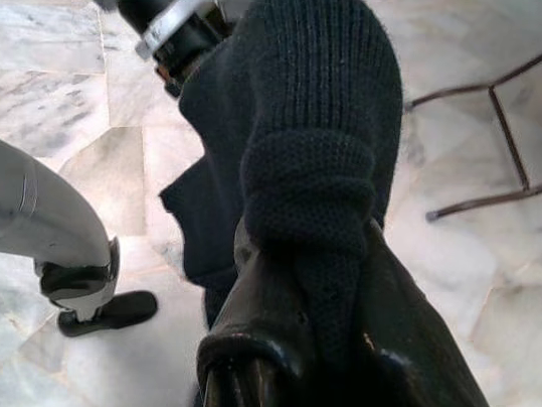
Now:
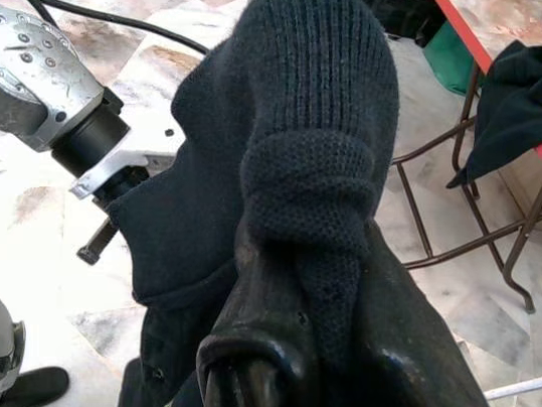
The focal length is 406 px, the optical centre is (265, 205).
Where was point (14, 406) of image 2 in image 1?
[113, 322]
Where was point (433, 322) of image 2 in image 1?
on the gripper
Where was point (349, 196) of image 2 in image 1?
on the gripper
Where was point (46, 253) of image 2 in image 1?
[130, 188]
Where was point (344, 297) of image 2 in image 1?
on the gripper
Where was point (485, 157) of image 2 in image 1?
out of view
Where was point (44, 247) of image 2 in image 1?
[128, 183]
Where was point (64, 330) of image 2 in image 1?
[151, 259]
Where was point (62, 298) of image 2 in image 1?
[147, 230]
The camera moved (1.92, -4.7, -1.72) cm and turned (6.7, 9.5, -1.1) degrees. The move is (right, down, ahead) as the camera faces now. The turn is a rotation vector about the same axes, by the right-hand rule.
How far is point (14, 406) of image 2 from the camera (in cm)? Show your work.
Match in image 1: (113, 322)
Lens distortion: small
Corrected for the turn = (113, 322) rotated by (-6.7, -9.5, 1.1) degrees = (18, 384)
Disparity in y = 384 - 406 = -22 px
Pixels from centre = 384 - 205 = 179 px
Depth = (focal length * move down - pixels from centre * move ahead) / disparity = (406 * (-4.7) - 179 * (-1.72)) / (-22) = (-1908.2 - (-307.88)) / (-22) = -1600.32 / (-22) = 72.7 cm
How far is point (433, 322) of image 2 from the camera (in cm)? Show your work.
Match in image 1: it moves with the camera, so can't triangulate
Depth by eye: about 6.1 cm
